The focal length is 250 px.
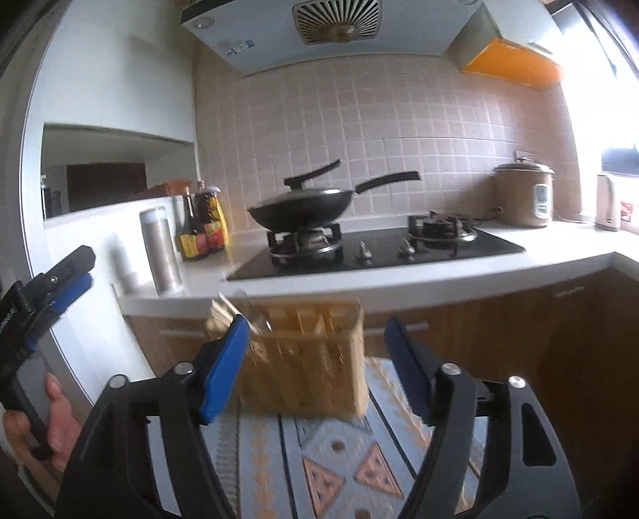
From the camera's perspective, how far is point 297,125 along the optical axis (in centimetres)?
89.0

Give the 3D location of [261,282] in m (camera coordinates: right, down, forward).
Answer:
(-0.120, 0.047, 0.508)

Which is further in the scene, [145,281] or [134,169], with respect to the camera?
[134,169]

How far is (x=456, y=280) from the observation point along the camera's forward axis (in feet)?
1.28

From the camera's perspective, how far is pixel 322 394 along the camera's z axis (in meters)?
0.27

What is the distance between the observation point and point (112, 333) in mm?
470

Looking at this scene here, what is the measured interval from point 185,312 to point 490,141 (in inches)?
50.48

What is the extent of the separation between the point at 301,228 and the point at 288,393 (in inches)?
17.74

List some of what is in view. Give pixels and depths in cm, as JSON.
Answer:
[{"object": "patterned cloth", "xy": [340, 463], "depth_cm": 20.8}, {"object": "stove", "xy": [399, 252], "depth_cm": 55.2}, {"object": "wooden utensil holder", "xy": [308, 355], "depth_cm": 24.5}, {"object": "white counter", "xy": [399, 276], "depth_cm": 43.8}]

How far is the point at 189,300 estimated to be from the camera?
1.539ft

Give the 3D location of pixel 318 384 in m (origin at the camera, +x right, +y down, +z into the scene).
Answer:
(0.001, 0.145, 0.260)

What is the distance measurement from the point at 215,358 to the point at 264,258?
2.027 feet

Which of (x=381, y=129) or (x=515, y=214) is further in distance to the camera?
(x=381, y=129)

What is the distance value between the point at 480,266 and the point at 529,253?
183 millimetres

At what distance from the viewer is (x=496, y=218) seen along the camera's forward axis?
79.1 cm

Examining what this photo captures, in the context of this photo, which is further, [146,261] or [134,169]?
[134,169]

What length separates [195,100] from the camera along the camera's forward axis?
2.893 feet

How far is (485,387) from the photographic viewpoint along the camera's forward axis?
2.44 inches
